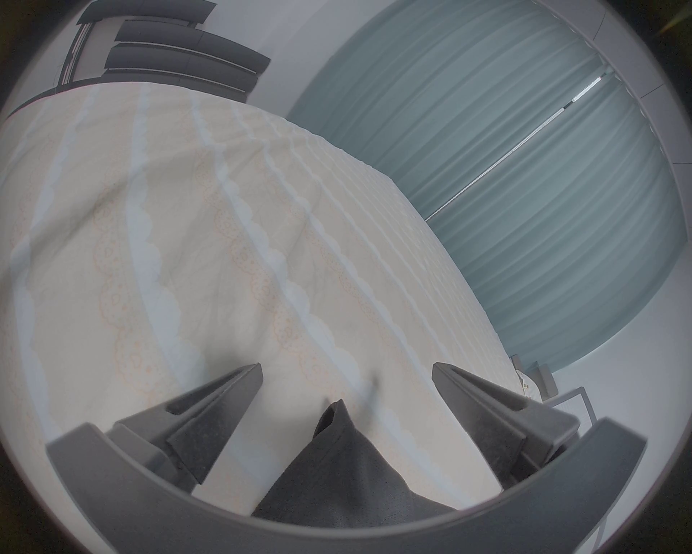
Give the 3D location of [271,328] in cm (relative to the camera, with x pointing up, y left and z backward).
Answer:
(-3.0, 4.3, -10.4)

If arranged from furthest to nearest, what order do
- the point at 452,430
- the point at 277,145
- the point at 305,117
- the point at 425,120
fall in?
the point at 305,117, the point at 425,120, the point at 277,145, the point at 452,430

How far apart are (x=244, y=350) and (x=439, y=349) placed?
24.6 cm

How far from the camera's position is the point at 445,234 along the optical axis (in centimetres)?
114.0

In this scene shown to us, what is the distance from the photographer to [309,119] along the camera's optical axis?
1.404 m

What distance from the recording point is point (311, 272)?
15.2cm

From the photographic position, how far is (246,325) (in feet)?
0.308

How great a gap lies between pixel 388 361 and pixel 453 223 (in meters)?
1.230

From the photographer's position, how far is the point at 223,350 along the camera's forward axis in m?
0.079

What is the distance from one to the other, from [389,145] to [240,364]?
149.7cm

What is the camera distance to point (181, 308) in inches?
2.89

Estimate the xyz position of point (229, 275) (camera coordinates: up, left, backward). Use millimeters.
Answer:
(1, 69, -101)

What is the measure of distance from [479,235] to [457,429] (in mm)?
1218

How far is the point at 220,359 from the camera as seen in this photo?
7.5 centimetres

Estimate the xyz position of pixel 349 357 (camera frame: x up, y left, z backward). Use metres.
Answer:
(-0.059, -0.003, -0.130)

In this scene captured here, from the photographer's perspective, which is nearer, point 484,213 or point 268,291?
point 268,291

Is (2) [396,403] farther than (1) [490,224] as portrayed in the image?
No

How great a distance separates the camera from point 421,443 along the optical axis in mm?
123

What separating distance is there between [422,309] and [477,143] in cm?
129.9

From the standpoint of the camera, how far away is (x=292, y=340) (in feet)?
0.356

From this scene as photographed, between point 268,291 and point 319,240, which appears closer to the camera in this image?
point 268,291

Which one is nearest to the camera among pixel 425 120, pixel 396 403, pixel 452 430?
pixel 396 403

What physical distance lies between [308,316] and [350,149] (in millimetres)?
1568
